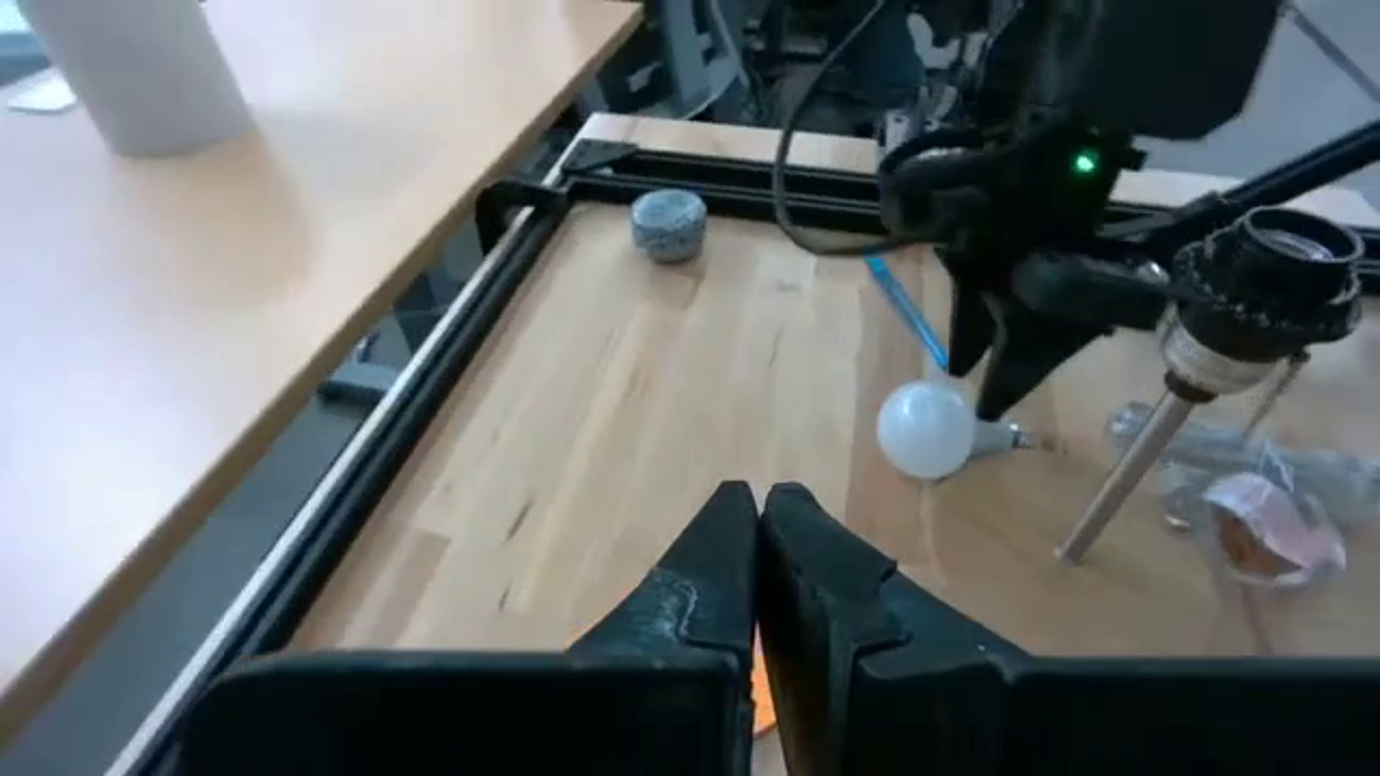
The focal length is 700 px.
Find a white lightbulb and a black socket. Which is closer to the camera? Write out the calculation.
White lightbulb: at (928, 421), depth ~ 41.3 cm
Black socket: at (1266, 272), depth ~ 23.0 cm
Depths: 23.0 < 41.3
Answer: black socket
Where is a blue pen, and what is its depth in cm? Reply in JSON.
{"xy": [889, 283], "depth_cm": 55.9}
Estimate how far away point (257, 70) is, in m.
0.946
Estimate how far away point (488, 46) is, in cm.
99.1
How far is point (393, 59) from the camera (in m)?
0.962
